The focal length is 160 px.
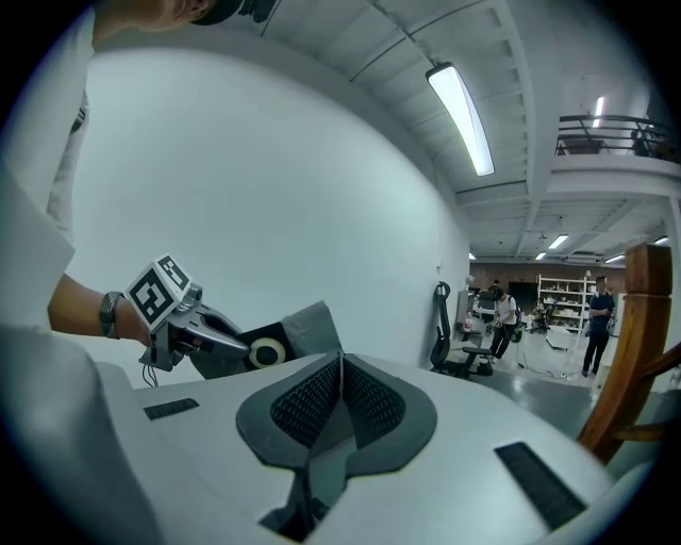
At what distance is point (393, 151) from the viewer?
1.00 m

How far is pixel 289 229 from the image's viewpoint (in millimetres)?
593

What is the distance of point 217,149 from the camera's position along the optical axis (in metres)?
0.39

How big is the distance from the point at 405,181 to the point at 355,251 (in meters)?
0.80

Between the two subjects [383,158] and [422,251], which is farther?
[422,251]

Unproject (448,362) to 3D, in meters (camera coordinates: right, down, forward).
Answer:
(0.918, 0.776, 1.145)

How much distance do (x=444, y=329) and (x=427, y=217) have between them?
1.03 metres

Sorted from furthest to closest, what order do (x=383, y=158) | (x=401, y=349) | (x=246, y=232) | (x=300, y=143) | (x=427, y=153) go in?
(x=427, y=153) > (x=401, y=349) > (x=383, y=158) > (x=300, y=143) > (x=246, y=232)

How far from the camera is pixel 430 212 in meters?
1.39

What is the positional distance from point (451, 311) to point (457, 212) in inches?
57.97

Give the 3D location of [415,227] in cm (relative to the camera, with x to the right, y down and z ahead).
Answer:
(58.0, -36.9, 119.6)

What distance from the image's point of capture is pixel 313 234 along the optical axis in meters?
0.66

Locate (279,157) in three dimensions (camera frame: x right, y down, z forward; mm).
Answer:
(-255, -466, 537)

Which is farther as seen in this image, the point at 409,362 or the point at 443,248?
the point at 443,248

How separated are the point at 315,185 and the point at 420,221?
98.6cm

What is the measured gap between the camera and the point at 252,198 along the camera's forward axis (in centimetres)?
49.7

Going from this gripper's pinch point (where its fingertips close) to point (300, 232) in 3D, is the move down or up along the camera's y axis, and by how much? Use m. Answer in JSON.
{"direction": "up", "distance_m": 0.216}

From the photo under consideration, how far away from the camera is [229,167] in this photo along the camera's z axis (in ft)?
1.42

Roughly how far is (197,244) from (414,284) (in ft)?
4.33

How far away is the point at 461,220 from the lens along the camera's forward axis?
7.314ft

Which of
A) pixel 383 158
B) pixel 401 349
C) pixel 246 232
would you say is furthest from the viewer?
pixel 401 349

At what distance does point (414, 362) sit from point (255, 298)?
148.6 centimetres

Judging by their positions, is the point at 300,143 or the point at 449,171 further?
the point at 449,171

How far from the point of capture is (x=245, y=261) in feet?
1.64

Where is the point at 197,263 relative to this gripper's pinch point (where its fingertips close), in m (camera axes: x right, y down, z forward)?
(-0.451, -0.084, 0.297)

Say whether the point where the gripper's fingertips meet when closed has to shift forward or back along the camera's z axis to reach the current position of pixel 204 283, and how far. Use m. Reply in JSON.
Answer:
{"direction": "forward", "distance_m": 0.314}

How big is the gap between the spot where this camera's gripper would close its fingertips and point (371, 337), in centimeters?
90.2
